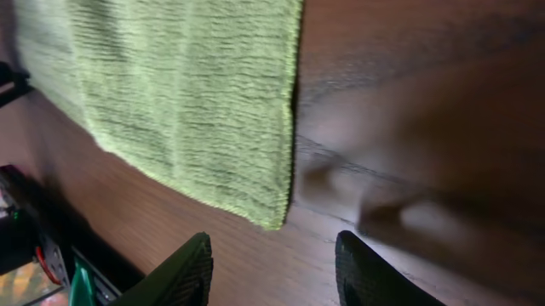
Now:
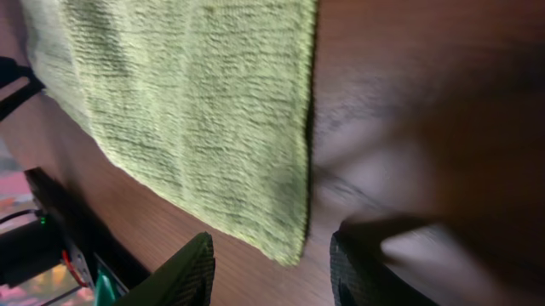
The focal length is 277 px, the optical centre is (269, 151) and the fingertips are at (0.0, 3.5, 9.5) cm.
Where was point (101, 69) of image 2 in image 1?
[99, 53]
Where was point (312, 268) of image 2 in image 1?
[295, 232]
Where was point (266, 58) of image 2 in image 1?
[260, 39]
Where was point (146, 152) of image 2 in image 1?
[139, 133]
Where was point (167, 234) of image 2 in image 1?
[153, 220]
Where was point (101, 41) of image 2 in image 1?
[101, 27]
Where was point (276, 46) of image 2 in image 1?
[268, 29]
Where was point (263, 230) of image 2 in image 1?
[250, 198]
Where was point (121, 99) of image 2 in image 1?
[116, 83]
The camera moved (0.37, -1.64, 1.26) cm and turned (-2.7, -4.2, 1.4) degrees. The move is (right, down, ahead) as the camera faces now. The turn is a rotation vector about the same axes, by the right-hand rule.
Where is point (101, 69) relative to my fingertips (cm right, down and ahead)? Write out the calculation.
In image 1: (99, 53)
Lens distortion: small
With the camera's turn undone = (99, 53) rotated by (2.7, 4.2, -1.4) degrees = (121, 46)
Parallax in y = 46 - 69 = -23 px
Pixels from centre = 46 - 151 = -105 px
Depth = (focal length · move down - pixels from centre · move ahead) / parallax = (277 · (-1.64) - (-105) · 1.26) / (-23) = (-454.28 - (-132.3)) / (-23) = -321.98 / (-23) = 14.0 cm
Right of the camera = (x - centre x) · depth / focal length = (101 - 269) · 14.0 / 277 = -8.5 cm
Down from the camera = (y - centre y) · depth / focal length = (69 - 151) · 14.0 / 277 = -4.1 cm
Offset = (right, down, depth) - fingertips = (-8.5, -4.1, 14.0) - (0.0, 3.5, 9.5) = (-8.5, -7.6, 4.5) cm
Between the fingers? no
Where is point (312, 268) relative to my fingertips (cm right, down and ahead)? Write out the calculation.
In image 1: (295, 232)
Lens distortion: small
With the camera's turn undone = (295, 232) rotated by (2.7, 4.2, -1.4) degrees = (317, 218)
Parallax in y = 218 - 268 = -50 px
Pixels from centre = 218 - 151 = 67 px
Depth = (focal length · move down - pixels from centre · move ahead) / parallax = (277 · (-1.64) - 67 · 1.26) / (-50) = (-454.28 - 84.42) / (-50) = -538.7 / (-50) = 10.8 cm
Right of the camera = (x - centre x) · depth / focal length = (312 - 269) · 10.8 / 277 = 1.7 cm
Down from the camera = (y - centre y) · depth / focal length = (268 - 151) · 10.8 / 277 = 4.6 cm
Offset = (right, down, depth) - fingertips = (1.7, 4.6, 10.8) - (0.0, 3.5, 9.5) = (1.7, 1.1, 1.3) cm
Between the fingers? maybe
